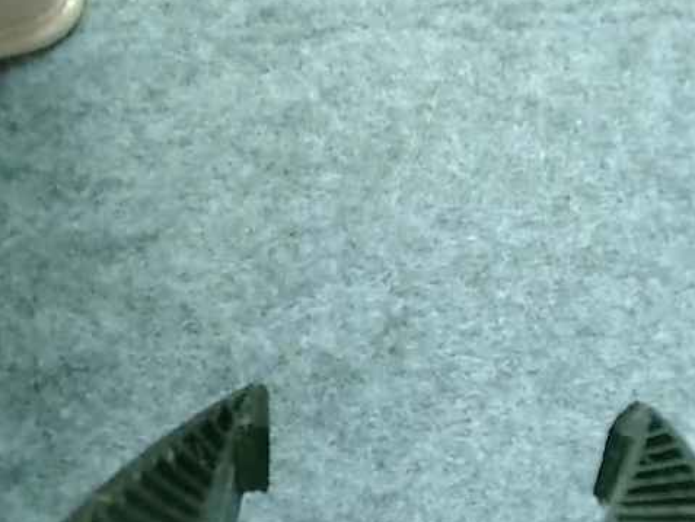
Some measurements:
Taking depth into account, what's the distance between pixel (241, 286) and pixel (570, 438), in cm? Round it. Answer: 10
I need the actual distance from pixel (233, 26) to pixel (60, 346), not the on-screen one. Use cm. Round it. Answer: 11
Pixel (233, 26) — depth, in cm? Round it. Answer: 20
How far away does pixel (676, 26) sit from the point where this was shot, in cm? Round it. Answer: 23
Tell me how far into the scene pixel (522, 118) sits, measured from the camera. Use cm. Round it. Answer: 21
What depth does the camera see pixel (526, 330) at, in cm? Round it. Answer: 19
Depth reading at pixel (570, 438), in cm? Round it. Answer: 18
